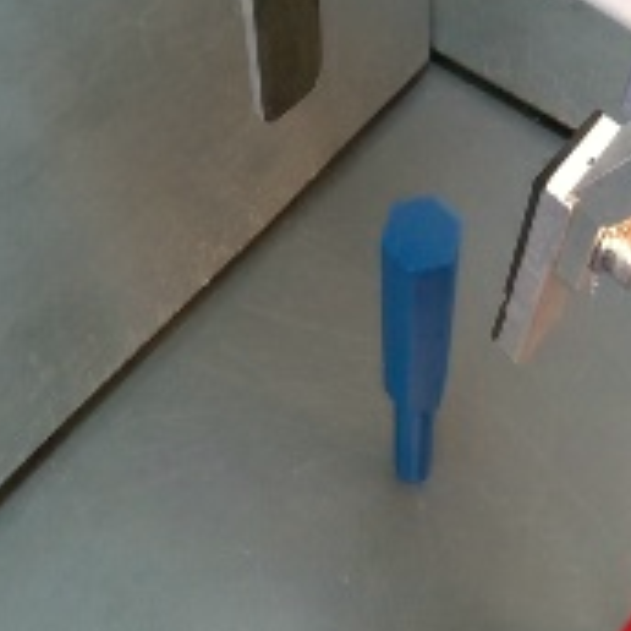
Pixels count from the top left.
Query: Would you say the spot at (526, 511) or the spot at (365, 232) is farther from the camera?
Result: the spot at (365, 232)
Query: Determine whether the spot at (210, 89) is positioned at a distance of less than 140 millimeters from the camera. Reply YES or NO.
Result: NO
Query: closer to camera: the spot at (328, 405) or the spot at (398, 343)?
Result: the spot at (398, 343)
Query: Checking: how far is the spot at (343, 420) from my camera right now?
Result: 246 millimeters
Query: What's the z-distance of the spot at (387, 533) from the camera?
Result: 220 millimeters
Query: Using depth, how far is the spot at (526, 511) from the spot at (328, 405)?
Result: 87 millimeters
